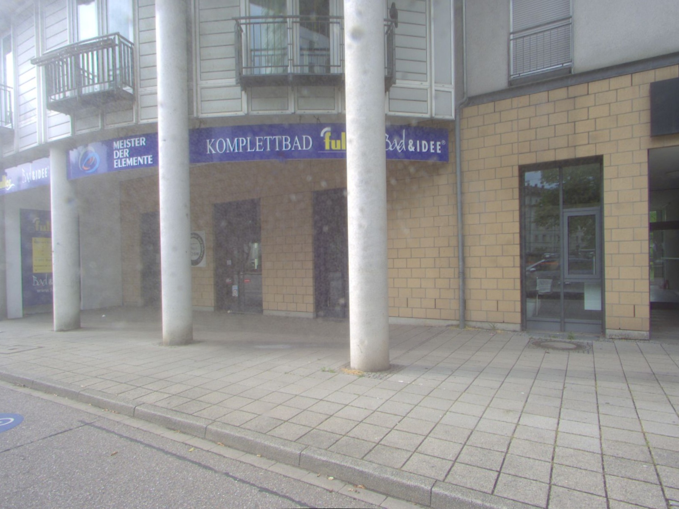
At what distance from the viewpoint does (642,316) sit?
6.85 metres

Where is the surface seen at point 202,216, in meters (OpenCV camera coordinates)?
(-3.97, -1.05, 11.98)

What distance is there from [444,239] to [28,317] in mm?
11171

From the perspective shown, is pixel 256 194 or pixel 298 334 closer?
pixel 298 334

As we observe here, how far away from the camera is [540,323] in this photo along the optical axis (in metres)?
7.91

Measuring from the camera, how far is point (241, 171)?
36.8 ft

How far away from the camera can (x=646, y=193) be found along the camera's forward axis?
22.3 ft

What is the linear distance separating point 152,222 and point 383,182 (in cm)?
1100

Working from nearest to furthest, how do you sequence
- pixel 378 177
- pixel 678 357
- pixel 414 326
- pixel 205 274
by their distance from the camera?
pixel 378 177 < pixel 678 357 < pixel 414 326 < pixel 205 274

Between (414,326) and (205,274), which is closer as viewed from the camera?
(414,326)

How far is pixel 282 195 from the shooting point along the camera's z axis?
10.5 metres

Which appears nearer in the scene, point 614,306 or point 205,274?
point 614,306

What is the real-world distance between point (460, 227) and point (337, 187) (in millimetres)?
3010

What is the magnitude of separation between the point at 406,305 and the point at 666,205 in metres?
11.9

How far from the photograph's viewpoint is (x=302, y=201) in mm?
10214

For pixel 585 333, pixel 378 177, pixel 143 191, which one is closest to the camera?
pixel 378 177

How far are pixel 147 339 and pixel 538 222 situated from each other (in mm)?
9134

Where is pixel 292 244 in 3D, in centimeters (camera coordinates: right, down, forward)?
(-118, -25, 1037)

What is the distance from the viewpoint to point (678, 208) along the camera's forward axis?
13.5 meters

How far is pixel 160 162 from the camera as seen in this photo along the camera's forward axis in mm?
7254

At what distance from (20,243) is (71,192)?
13.2 feet

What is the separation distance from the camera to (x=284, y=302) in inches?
411

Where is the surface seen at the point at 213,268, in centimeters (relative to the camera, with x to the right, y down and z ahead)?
(-361, 38, 1180)
